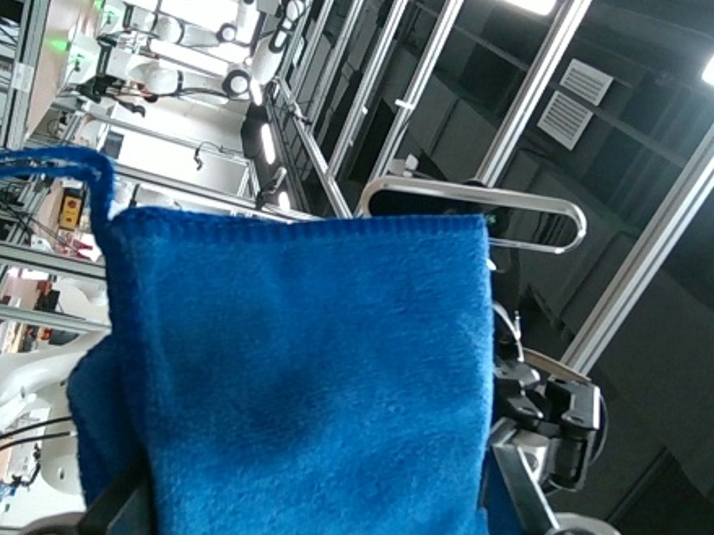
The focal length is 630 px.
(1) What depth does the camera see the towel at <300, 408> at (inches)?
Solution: Estimated at 5.9 inches.
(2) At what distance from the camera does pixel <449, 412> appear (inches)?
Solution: Pixel <449, 412> sits about 6.6 inches away.
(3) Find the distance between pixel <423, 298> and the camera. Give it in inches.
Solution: Approximately 6.4 inches.
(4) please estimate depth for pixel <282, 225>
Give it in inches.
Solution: Somewhere near 5.9 inches.
